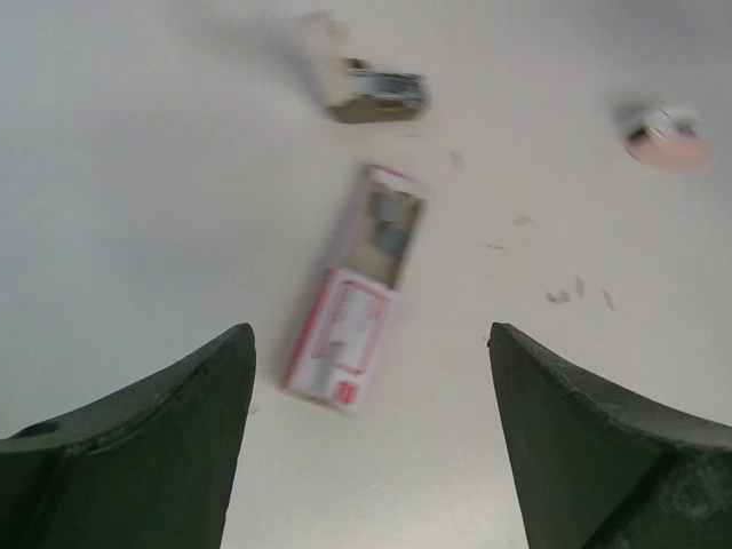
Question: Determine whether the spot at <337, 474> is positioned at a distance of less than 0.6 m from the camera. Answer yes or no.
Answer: Yes.

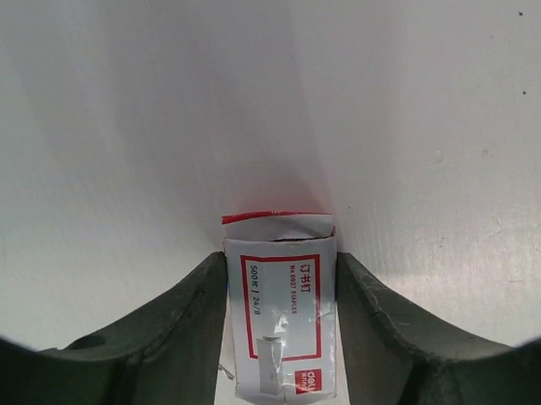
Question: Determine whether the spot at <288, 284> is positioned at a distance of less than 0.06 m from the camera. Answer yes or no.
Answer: No.

